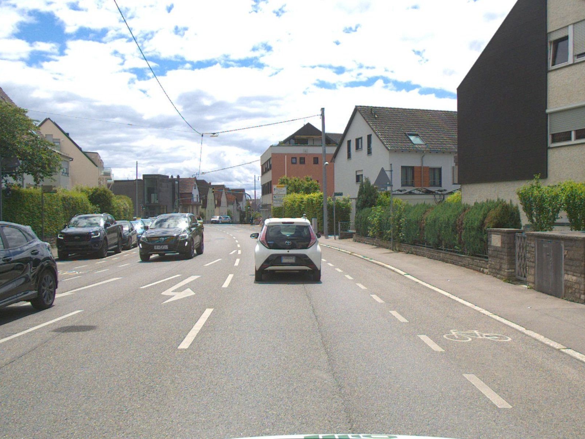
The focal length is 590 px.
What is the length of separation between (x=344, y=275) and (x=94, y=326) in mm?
8113

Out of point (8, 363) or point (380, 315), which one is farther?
point (380, 315)

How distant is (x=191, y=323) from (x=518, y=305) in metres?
5.63

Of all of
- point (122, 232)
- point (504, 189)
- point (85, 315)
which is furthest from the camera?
point (122, 232)

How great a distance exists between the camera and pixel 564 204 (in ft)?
49.9

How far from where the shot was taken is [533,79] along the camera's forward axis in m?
22.6

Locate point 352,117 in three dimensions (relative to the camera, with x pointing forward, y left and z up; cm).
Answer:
(5458, -554, 900)

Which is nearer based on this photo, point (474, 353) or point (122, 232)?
point (474, 353)

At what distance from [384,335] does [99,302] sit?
570 cm

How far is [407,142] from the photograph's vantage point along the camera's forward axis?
49.6m

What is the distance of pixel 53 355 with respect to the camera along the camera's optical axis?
6.74 m

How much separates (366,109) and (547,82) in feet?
105

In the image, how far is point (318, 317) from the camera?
897 cm

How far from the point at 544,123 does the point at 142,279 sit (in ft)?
51.8

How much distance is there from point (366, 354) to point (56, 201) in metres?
29.0

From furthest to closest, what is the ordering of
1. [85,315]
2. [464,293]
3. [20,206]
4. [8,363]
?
[20,206] → [464,293] → [85,315] → [8,363]

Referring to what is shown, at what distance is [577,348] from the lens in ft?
22.6

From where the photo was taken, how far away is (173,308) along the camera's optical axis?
10.00 m

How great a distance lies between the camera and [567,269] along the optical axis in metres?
10.8

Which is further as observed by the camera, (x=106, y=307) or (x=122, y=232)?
(x=122, y=232)

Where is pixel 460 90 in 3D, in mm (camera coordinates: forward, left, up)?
(26881, -7750, 5657)

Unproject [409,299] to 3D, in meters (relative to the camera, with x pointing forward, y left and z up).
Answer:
(11.23, -2.24, -1.45)

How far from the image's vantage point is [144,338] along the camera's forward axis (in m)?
7.56
